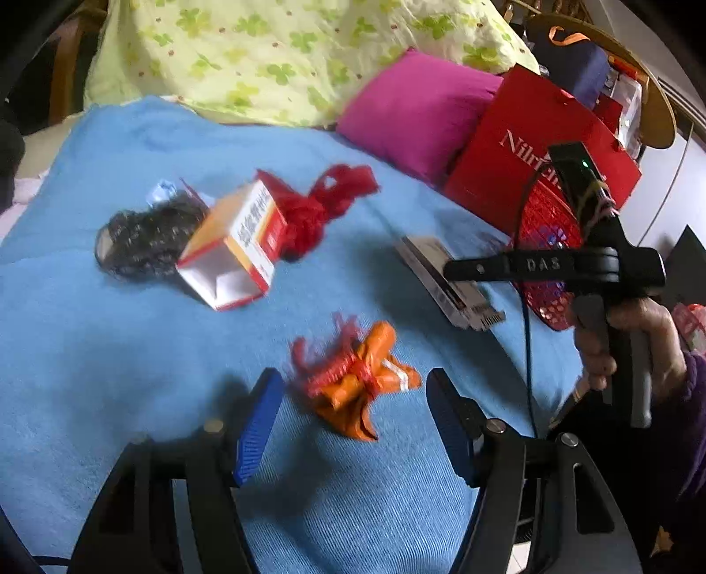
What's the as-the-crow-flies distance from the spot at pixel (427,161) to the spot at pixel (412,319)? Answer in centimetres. 40.6
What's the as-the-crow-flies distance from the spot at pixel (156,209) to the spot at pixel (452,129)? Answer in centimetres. 51.1
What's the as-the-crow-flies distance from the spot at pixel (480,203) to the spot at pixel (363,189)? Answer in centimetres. 34.0
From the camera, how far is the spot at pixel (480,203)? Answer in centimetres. 44.9
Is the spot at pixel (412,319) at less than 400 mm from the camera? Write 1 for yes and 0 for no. 1
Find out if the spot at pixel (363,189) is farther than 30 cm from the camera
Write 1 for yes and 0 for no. 0
